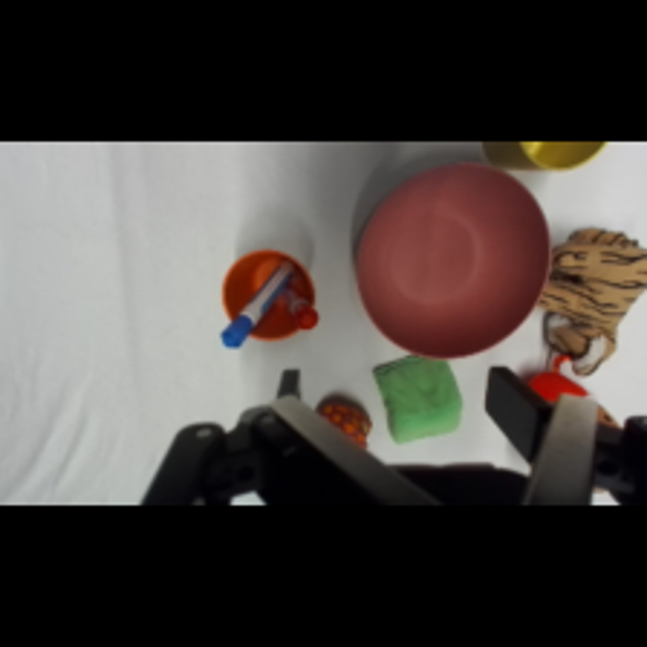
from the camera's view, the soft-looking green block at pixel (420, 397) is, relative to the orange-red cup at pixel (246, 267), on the right.
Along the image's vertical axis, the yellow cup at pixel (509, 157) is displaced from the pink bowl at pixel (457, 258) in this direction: up.
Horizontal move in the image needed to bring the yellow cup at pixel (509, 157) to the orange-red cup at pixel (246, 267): left.
